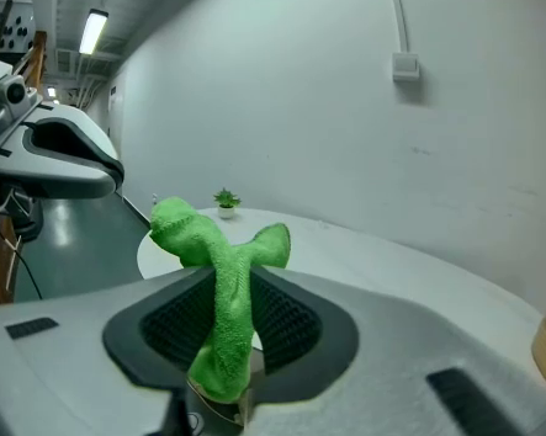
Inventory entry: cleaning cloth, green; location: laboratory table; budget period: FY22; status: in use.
Question: Range to the cloth seen at (224, 296)? Use cm.
Answer: 10.8

Question: If you measured from the camera, would the spot at (123, 238) or the spot at (131, 276) be closer?
Answer: spot at (131, 276)

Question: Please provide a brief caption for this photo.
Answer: Robot gripper holding a green cloth

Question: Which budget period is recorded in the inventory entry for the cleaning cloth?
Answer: The recorded budget period is FY22.

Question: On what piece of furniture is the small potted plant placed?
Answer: The small potted plant is placed on a white table.

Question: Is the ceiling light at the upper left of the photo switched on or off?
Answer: The ceiling light is switched on.

